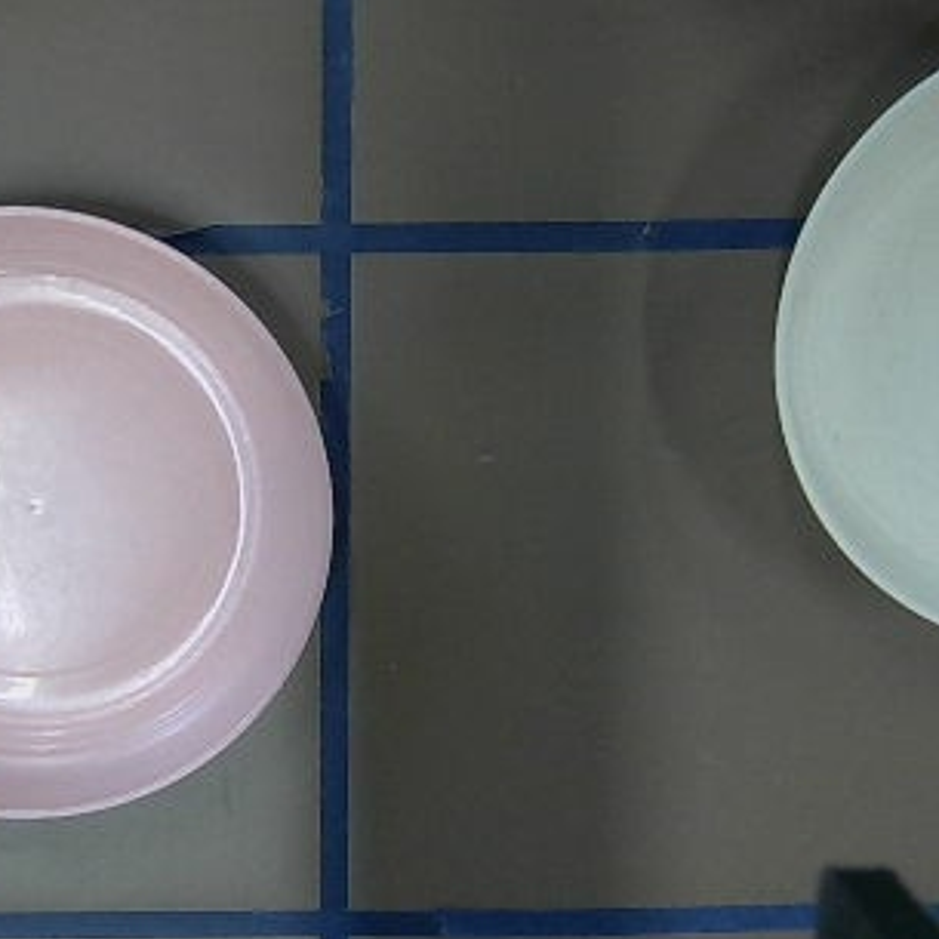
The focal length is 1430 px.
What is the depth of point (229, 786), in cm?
50.2
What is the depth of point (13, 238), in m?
0.46
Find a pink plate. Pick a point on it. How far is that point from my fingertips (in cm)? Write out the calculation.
Where the fingertips would meet: pixel (371, 908), depth ≈ 16.0 cm
Pink plate: pixel (23, 521), depth ≈ 48.8 cm
Ahead = object depth − fingertip depth = 48.8 − 16.0 = 32.8 cm
Right of the fingertips ≈ -9.4 cm
Down from the fingertips ≈ -1.5 cm
Straight-line distance = √(ahead² + right² + down²) = √(32.8² + (-9.4)² + (-1.5)²) = 34.2 cm
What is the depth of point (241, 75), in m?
0.47
